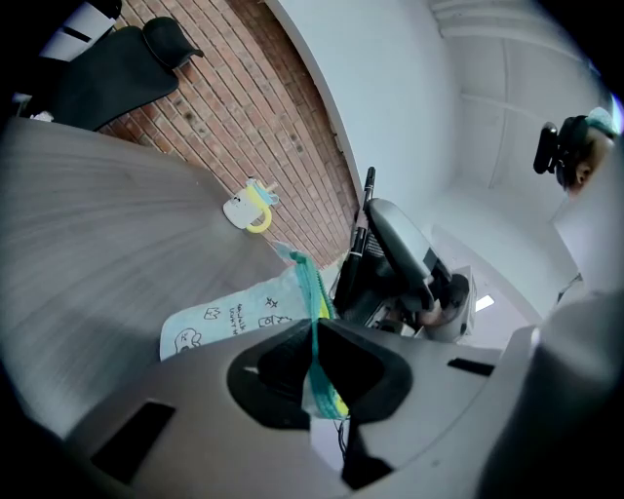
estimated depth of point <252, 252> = 49.5 centimeters
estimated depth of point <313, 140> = 73.7 centimeters
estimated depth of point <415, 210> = 145.8 centimeters
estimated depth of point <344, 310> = 13.4 centimeters
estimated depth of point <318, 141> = 75.0 centimeters
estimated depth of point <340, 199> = 108.1 centimeters
